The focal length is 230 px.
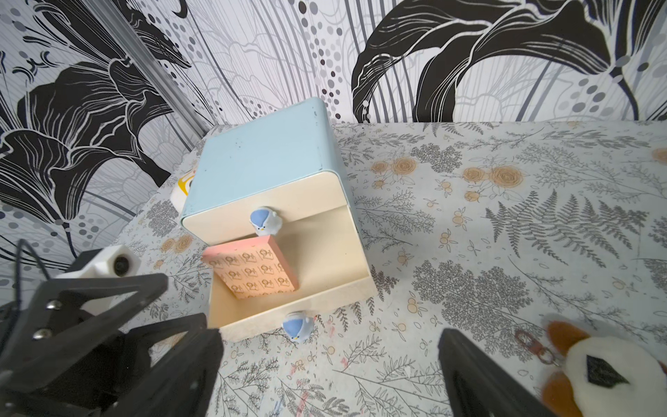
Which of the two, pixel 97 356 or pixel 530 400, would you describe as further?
pixel 97 356

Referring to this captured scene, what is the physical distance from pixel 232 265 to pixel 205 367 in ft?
0.583

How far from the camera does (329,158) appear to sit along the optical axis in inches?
8.87

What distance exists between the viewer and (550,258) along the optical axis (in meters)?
0.268

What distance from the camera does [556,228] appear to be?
0.930 feet

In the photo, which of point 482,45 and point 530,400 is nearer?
point 530,400

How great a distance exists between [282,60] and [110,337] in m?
0.488

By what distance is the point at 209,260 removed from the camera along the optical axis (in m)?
0.250

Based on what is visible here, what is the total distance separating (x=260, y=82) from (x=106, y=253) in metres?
0.444

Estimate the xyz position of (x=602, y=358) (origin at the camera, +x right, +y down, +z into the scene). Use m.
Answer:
(0.219, 0.113, 0.188)

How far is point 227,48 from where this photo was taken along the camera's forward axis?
505 mm

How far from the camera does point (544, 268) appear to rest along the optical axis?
264mm

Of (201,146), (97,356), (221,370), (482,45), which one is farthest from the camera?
(201,146)

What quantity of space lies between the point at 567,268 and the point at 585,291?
25 millimetres

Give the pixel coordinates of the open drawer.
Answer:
[325,260]

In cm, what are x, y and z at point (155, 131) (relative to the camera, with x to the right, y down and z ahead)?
(-48.6, -19.9, 65.0)

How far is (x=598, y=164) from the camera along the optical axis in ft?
1.021

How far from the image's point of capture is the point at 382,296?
11.75 inches
